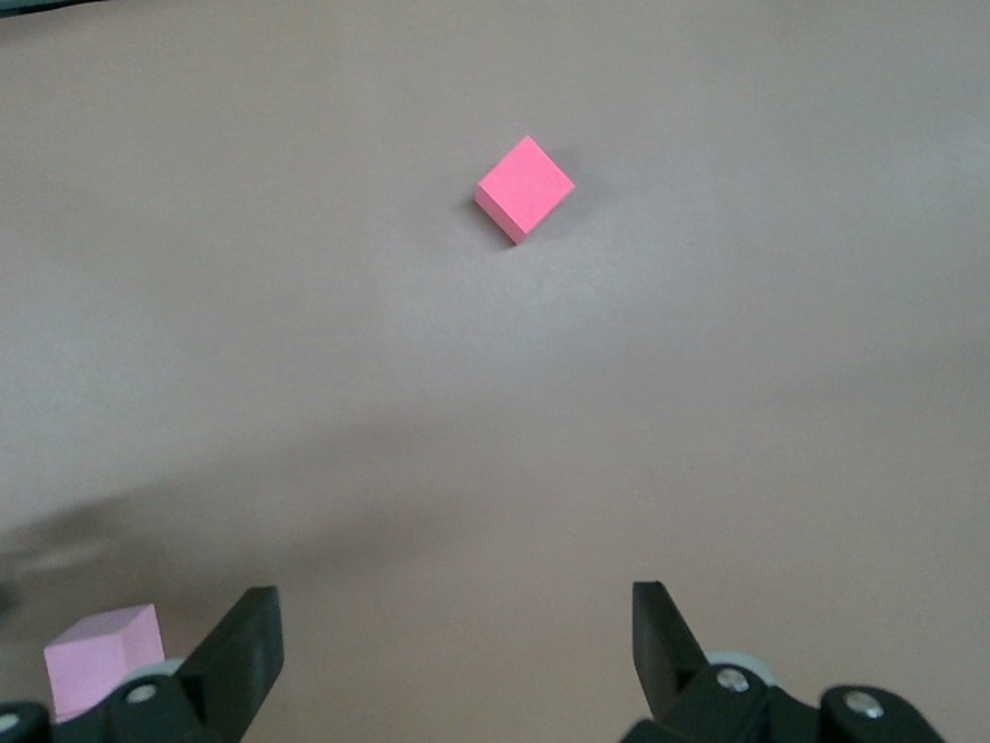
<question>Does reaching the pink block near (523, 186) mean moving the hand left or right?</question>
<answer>right</answer>
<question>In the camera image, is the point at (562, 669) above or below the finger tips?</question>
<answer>below</answer>
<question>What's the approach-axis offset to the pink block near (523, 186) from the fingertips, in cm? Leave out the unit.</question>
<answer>35.8</answer>
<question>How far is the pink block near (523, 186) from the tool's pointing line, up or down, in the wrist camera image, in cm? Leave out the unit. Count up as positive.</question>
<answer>17.6</answer>
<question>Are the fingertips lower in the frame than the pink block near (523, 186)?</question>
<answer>yes</answer>
